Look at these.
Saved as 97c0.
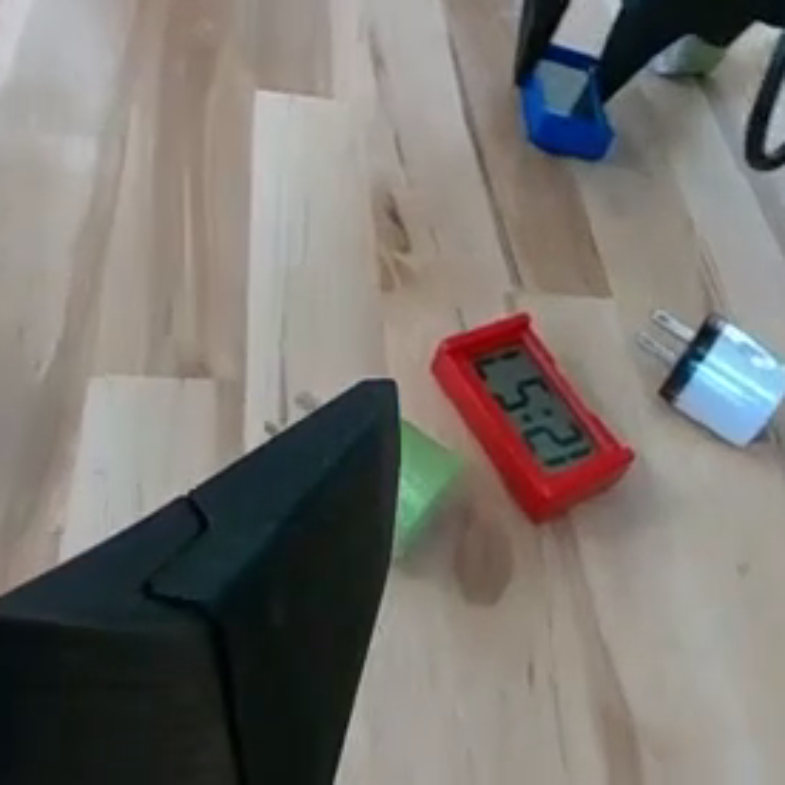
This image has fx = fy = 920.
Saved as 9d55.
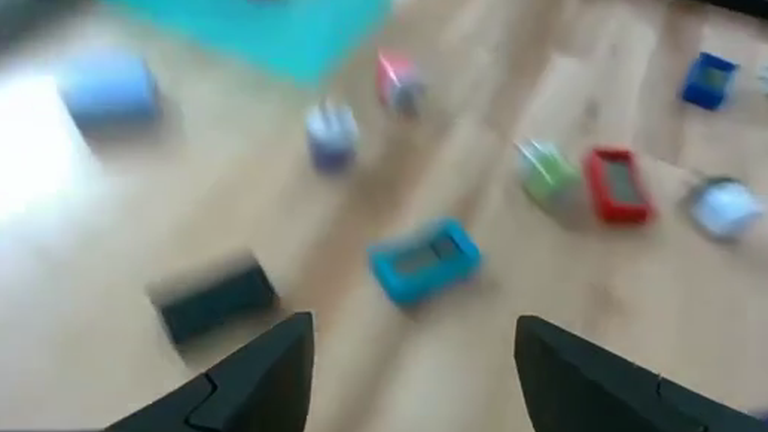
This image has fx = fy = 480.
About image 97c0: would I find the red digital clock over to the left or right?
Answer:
right
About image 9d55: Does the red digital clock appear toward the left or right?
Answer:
right
